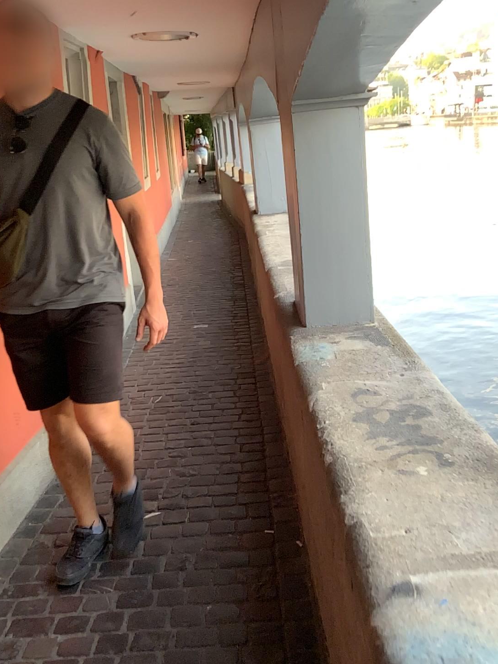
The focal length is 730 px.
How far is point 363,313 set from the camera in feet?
9.33

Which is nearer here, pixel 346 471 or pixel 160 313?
pixel 346 471

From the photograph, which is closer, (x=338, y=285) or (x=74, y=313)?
(x=74, y=313)

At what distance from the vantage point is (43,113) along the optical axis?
6.94ft

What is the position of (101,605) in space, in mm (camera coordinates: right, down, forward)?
(-445, 827, 2265)

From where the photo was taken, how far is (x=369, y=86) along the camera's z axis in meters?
2.47

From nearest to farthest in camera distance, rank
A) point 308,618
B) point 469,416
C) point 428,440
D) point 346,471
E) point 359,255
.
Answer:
point 346,471 < point 428,440 < point 469,416 < point 308,618 < point 359,255

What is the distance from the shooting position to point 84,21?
3600mm

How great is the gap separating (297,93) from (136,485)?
1638 millimetres

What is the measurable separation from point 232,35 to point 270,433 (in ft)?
7.35

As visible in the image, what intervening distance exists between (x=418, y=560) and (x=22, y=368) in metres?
1.39

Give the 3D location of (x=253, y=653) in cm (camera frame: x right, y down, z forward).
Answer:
(1, 87, 202)

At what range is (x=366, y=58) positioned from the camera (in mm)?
2071

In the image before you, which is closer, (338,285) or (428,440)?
(428,440)

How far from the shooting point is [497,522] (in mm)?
1424

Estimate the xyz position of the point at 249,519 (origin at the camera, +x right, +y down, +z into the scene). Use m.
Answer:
(0.00, 0.68, 2.68)

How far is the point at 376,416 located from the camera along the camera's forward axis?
1980 mm

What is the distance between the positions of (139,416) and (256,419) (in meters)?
0.60

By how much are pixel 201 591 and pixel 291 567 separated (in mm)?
298

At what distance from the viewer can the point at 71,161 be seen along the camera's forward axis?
6.88 ft

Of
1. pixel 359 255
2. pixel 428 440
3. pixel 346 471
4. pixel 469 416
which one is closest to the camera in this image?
pixel 346 471

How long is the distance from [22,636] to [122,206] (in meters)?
1.29

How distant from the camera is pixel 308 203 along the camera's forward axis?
108 inches
